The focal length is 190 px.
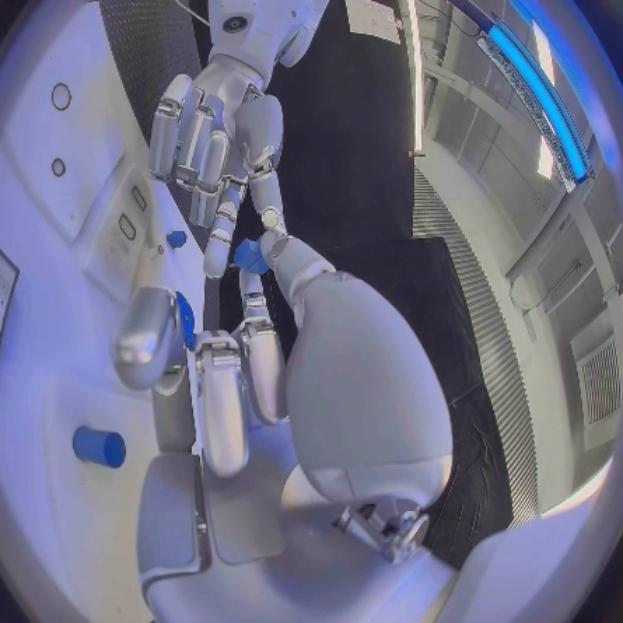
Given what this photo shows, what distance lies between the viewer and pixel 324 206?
95.0 centimetres

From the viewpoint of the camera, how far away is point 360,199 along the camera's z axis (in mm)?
967

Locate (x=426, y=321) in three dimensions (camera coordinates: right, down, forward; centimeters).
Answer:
(57.3, 3.9, 84.5)

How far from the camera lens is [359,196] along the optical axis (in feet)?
3.14

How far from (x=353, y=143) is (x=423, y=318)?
31.09 inches

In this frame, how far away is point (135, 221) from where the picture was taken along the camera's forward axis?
12.9 cm

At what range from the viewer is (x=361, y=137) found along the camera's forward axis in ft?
2.62

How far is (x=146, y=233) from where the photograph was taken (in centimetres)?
15.1

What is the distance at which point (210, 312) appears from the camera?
33.4 centimetres

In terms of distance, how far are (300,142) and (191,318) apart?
0.86m

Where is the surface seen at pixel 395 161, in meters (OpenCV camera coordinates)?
(0.485, -0.675, 0.885)

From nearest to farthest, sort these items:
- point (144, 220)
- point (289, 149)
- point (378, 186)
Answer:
point (144, 220) → point (289, 149) → point (378, 186)

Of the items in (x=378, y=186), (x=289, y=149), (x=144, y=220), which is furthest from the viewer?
(x=378, y=186)

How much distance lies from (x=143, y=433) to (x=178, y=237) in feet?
0.63

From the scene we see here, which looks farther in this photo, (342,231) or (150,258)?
(342,231)

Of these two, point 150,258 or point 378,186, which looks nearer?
point 150,258

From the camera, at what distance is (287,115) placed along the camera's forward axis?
68.0 cm

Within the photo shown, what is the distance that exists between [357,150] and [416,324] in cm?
76.3

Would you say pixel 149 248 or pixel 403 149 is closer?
pixel 149 248

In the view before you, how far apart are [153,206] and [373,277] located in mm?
884

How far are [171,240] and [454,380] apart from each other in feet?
3.64

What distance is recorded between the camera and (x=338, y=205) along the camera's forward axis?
96.0 cm

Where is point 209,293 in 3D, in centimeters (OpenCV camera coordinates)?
(-20.2, -2.9, 33.9)
